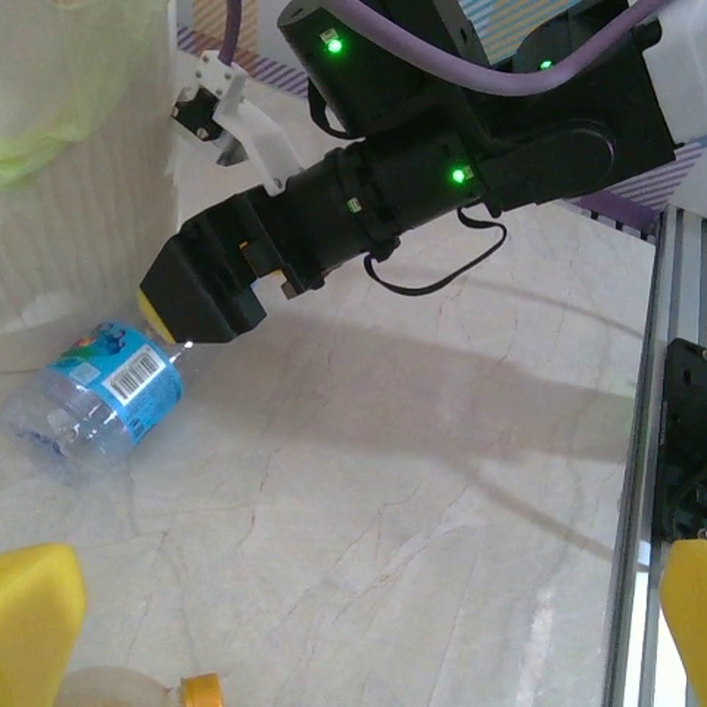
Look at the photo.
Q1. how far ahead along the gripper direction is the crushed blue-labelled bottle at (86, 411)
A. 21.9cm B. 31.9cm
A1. A

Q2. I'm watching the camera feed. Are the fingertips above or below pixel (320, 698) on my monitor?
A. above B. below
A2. A

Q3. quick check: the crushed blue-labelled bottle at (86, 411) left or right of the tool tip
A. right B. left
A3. B

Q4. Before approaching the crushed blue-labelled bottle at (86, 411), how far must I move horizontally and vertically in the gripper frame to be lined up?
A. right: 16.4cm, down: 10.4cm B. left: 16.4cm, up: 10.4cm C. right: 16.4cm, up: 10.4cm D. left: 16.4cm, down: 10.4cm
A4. D

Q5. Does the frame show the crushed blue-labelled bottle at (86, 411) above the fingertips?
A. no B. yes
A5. B

